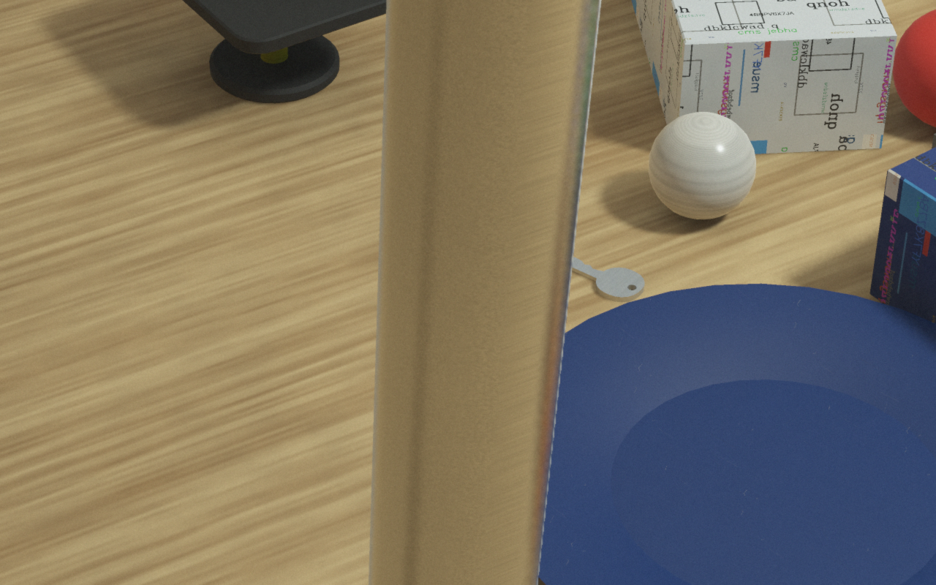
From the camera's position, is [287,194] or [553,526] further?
[287,194]

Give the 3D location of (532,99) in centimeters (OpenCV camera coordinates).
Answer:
(1.2, -3.6, 45.3)

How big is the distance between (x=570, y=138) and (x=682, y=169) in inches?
24.04

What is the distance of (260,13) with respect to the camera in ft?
3.702

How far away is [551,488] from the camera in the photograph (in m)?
0.942

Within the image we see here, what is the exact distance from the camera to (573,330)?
1.013 meters

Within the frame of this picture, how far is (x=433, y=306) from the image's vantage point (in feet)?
1.613

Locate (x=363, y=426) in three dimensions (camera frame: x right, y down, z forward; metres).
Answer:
(-0.043, 0.055, 0.988)

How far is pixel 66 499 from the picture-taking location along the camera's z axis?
952mm

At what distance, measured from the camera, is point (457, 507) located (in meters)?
0.532

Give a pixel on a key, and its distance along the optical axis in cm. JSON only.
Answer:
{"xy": [613, 281], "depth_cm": 106.2}

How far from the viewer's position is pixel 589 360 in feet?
3.287

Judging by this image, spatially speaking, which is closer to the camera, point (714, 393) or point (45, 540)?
point (45, 540)

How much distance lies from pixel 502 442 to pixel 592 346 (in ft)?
1.608

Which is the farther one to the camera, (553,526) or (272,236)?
(272,236)

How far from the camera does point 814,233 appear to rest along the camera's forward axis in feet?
3.597

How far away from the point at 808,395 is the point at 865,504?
0.223ft
